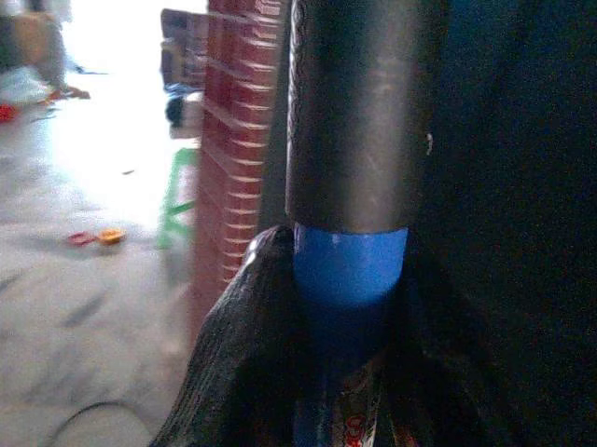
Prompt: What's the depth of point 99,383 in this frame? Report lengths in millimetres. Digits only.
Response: 899

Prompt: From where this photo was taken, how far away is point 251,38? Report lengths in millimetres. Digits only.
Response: 331

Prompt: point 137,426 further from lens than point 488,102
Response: Yes.

